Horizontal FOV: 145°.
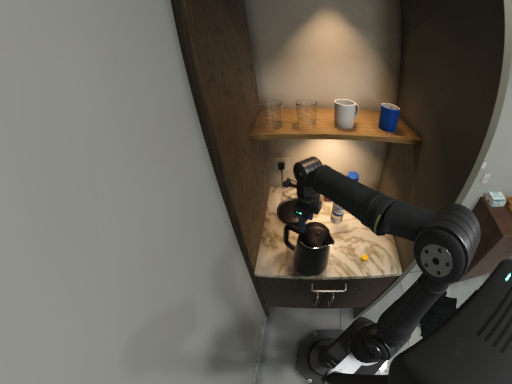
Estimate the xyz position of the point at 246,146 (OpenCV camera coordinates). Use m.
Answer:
(-0.033, -0.157, 0.687)

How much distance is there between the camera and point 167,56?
0.878ft

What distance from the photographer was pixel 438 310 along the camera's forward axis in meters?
1.016

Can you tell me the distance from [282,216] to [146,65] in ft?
3.004

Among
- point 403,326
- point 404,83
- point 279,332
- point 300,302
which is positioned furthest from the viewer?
point 279,332

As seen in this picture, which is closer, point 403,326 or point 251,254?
point 403,326

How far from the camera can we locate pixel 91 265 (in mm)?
158

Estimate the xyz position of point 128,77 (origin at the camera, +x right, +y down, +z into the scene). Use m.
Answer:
(-0.166, -0.149, 0.198)

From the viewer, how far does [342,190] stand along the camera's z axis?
0.405 meters

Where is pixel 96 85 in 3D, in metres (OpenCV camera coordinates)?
(-0.176, -0.118, 0.153)

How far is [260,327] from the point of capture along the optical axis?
118.2 centimetres

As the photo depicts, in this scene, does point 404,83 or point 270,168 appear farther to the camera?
point 270,168

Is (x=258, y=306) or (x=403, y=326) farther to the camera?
(x=258, y=306)

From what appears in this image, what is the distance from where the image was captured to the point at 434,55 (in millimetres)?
375

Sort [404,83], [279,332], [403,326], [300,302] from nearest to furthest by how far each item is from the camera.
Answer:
1. [403,326]
2. [404,83]
3. [300,302]
4. [279,332]

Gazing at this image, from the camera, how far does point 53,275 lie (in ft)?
0.356

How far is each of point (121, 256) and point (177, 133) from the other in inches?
8.80

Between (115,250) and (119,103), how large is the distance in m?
0.179

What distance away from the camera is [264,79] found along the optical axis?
2.691 feet

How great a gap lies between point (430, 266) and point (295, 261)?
617mm

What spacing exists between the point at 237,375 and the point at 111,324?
82.0cm

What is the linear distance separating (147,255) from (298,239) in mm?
568

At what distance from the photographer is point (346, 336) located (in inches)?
22.32
